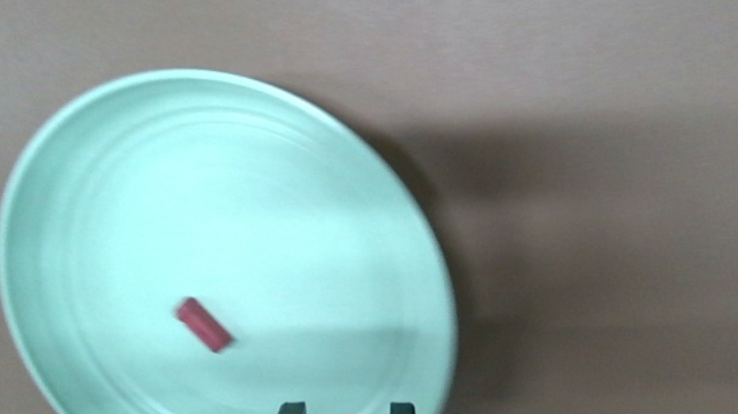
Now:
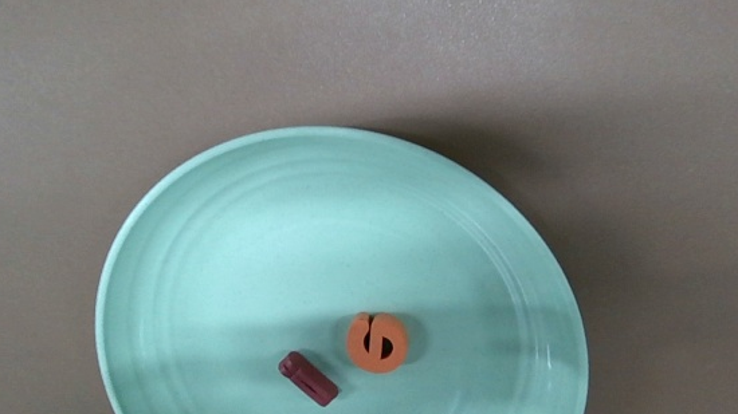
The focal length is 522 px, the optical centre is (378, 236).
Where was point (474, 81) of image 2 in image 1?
[363, 38]
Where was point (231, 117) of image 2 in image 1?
[138, 62]
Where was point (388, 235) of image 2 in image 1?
[279, 186]
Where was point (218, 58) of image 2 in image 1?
[126, 4]
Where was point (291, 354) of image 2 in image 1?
[188, 300]
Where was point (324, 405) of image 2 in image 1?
[214, 350]
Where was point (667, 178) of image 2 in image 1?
[548, 147]
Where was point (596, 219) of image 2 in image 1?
[479, 184]
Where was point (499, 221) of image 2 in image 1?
[372, 175]
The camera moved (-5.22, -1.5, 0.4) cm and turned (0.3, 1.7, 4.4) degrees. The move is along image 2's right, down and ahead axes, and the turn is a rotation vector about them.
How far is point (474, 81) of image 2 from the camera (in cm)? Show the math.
Match in image 1: (363, 38)
Lens distortion: small
Corrected for the turn = (363, 38) rotated by (-0.3, -1.7, -4.4) degrees = (332, 43)
Parallax in x = 332 - 474 = -142 px
Pixels from centre = 332 - 378 = -46 px
Depth = (focal length × move right - pixels from centre × move ahead) / parallax = (522 × (-5.22) - (-46) × 0.4) / (-142) = (-2724.84 - (-18.4)) / (-142) = -2706.44 / (-142) = 19.1 cm
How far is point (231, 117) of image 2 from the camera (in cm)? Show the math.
Match in image 1: (138, 62)
Lens distortion: small
Corrected for the turn = (138, 62) rotated by (-0.3, -1.7, -4.4) degrees = (107, 82)
Parallax in x = 107 - 231 = -124 px
Pixels from centre = 107 - 378 = -271 px
Depth = (focal length × move right - pixels from centre × move ahead) / parallax = (522 × (-5.22) - (-271) × 0.4) / (-124) = (-2724.84 - (-108.4)) / (-124) = -2616.44 / (-124) = 21.1 cm
